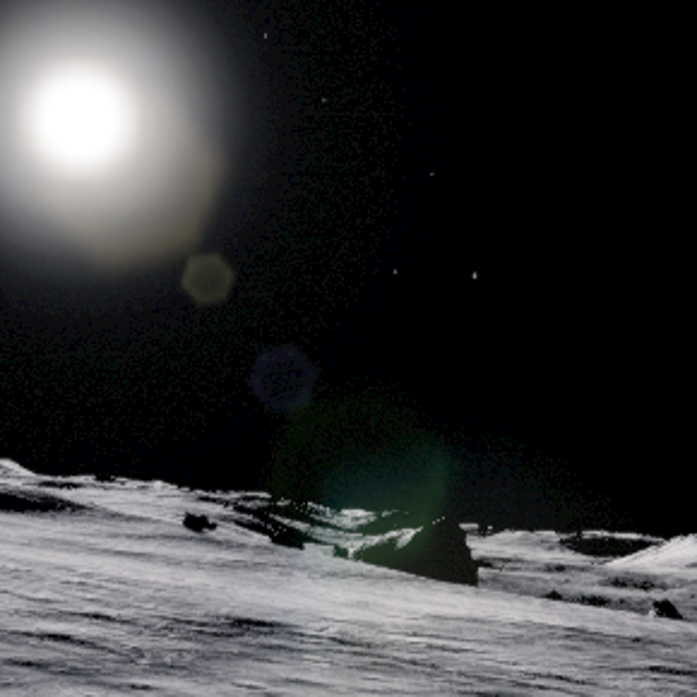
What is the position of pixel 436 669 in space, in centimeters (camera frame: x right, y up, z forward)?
(201, -813, 2004)

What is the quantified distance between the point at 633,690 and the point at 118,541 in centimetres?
3635

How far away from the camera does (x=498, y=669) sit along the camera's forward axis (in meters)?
21.7

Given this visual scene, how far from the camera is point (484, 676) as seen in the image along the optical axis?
20.1 m

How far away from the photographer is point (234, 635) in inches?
793

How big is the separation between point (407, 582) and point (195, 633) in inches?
1301

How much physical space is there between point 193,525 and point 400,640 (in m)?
51.2

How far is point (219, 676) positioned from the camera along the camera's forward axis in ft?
49.3

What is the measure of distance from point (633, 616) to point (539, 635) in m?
20.0

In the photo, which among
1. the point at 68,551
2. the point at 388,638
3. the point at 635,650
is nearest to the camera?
the point at 388,638

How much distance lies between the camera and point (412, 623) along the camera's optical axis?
29.2 m

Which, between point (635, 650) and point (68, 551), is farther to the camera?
point (68, 551)

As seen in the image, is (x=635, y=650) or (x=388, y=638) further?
(x=635, y=650)

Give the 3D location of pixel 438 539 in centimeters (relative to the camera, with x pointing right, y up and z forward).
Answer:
(761, -1792, 7328)

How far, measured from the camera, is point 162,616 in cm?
2138

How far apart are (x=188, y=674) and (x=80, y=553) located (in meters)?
24.6

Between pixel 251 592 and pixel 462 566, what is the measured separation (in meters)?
42.6

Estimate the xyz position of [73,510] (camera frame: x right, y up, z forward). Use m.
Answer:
(-25.84, -15.44, 68.74)

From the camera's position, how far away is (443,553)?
71.6 metres

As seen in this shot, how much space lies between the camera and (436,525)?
7502cm

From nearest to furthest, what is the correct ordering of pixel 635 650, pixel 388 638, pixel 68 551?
pixel 388 638, pixel 635 650, pixel 68 551

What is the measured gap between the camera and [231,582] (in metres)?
34.1
